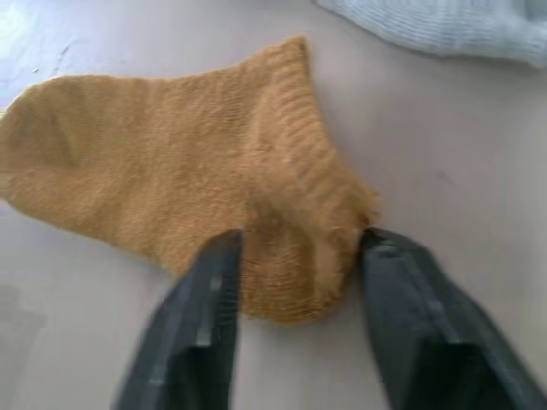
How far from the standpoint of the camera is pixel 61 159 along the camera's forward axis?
0.131m

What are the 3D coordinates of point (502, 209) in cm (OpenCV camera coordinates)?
(6.5, 0.1, 9.4)

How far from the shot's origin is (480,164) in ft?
0.322

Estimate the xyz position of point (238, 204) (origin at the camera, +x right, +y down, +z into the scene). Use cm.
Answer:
(-0.9, 0.0, 10.5)

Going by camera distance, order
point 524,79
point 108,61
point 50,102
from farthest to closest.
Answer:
point 108,61 > point 50,102 > point 524,79

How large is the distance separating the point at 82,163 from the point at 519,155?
14.7 centimetres

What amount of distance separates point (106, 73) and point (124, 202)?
86mm

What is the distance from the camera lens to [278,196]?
0.094 meters

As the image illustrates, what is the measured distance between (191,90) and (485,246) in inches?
4.23

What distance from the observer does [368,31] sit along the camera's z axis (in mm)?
118

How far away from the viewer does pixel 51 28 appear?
196 mm

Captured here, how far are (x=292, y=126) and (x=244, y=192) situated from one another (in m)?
0.025

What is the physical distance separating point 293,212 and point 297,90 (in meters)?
0.041

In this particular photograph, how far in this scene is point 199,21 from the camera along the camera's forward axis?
15.2 cm

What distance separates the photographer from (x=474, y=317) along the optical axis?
6.1 cm

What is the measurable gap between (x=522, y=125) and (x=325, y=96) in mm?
60

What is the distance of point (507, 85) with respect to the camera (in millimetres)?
100

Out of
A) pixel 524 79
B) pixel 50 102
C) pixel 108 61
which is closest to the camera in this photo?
pixel 524 79

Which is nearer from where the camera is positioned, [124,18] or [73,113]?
[73,113]

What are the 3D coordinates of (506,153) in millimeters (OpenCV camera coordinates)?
(69, -15, 97)

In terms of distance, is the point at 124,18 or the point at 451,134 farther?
the point at 124,18

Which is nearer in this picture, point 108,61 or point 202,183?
point 202,183

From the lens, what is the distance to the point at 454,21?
100 millimetres
